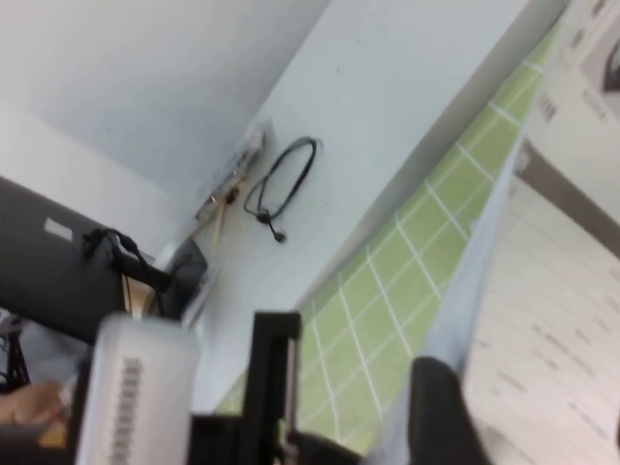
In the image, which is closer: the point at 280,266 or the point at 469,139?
the point at 469,139

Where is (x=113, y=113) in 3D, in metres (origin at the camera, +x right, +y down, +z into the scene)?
(-0.415, -0.281, 1.266)

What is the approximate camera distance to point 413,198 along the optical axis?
1.717ft

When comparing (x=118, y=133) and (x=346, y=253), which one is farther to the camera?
(x=118, y=133)

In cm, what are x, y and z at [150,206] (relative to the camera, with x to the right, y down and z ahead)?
(-37.8, -9.2, 141.5)

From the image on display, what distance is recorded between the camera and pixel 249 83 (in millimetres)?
1243

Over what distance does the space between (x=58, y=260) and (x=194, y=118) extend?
1.842 ft

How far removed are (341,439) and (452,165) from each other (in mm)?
239

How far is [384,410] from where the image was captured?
410 mm

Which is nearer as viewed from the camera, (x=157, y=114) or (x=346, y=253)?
(x=346, y=253)

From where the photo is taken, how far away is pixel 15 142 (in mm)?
1286

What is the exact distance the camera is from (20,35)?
1.15 metres

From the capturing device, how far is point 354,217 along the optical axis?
1.978ft

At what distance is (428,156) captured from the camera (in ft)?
1.90

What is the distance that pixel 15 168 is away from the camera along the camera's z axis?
4.339 ft

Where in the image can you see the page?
[542,320]

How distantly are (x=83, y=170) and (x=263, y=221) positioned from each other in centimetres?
70.8

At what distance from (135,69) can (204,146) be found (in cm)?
21.8
